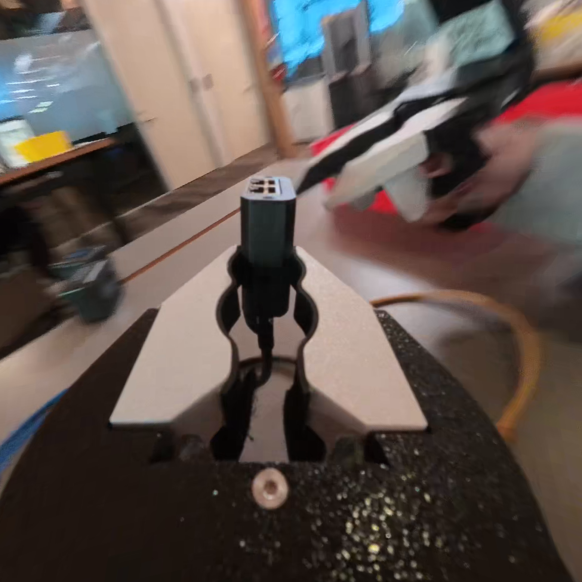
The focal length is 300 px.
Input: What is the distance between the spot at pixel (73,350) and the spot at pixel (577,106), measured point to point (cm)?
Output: 69.0 cm
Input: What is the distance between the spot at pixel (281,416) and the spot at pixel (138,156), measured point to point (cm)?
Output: 434.0 cm
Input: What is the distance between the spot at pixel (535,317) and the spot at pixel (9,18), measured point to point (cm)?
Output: 440.2 cm
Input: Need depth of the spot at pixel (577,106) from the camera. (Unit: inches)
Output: 15.5 in
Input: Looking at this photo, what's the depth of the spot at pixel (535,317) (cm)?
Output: 25.1 cm
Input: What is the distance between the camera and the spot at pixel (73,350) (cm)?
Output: 35.0 cm
